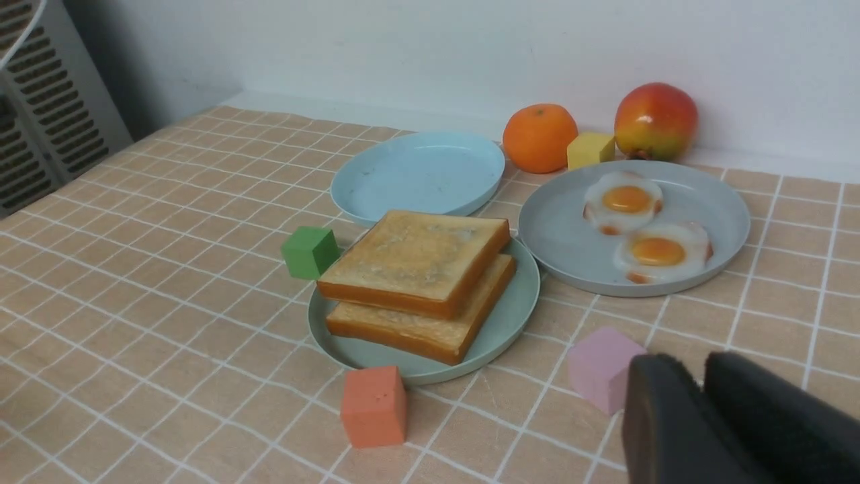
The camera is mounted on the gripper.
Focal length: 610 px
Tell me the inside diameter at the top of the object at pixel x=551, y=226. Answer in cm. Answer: 17.6 centimetres
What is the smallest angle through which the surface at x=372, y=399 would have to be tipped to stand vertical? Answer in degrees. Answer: 89°
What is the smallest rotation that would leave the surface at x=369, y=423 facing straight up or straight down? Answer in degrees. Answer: 88°
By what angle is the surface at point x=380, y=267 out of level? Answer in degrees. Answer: 5°
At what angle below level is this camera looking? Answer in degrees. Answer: 35°
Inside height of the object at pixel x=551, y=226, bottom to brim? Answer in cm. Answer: 1.6 centimetres
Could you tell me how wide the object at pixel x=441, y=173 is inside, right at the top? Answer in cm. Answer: 16.6 centimetres
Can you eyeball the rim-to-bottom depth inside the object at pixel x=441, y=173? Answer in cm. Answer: 1.8 centimetres
